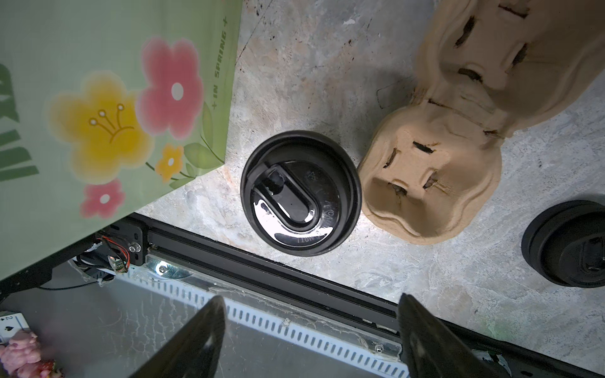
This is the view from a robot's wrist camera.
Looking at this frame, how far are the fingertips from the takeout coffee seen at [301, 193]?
around 6.4 centimetres

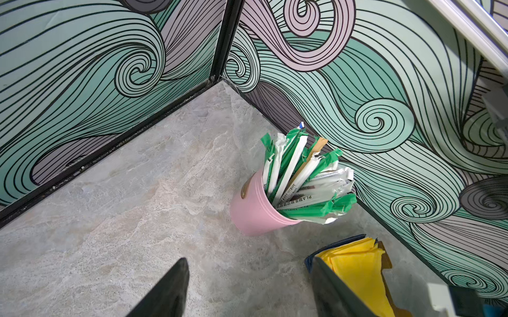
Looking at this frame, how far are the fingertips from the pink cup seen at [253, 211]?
around 21.0 centimetres

